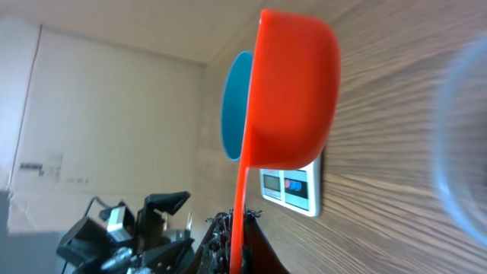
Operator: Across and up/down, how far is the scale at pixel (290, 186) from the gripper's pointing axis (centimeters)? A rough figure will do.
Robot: 7 cm to the right and 15 cm down
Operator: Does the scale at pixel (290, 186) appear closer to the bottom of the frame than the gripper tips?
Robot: no
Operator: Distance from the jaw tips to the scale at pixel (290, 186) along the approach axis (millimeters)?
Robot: 237 mm
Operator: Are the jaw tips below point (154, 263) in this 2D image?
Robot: no
